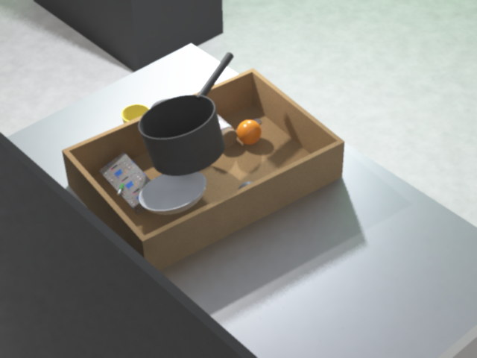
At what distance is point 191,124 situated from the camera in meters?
2.532

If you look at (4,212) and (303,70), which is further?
(303,70)

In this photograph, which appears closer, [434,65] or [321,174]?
[321,174]

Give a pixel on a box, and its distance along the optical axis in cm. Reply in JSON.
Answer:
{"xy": [127, 177], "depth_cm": 246.5}

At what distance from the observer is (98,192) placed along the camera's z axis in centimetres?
232.6

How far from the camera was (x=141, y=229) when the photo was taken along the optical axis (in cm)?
238.9

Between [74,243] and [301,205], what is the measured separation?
2.132ft

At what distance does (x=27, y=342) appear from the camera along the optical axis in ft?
9.039

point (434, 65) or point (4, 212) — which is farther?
point (434, 65)

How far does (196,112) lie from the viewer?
8.217 ft

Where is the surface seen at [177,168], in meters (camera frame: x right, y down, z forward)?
(-0.151, -0.027, 2.382)

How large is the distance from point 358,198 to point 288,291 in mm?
367

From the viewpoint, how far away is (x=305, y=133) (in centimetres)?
256.8

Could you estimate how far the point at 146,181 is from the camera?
96.02 inches

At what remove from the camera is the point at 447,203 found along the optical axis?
3.773 m

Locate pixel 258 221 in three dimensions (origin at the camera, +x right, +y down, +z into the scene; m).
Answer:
(0.051, 0.107, 2.405)

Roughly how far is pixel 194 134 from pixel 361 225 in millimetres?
471

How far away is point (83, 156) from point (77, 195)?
0.102m
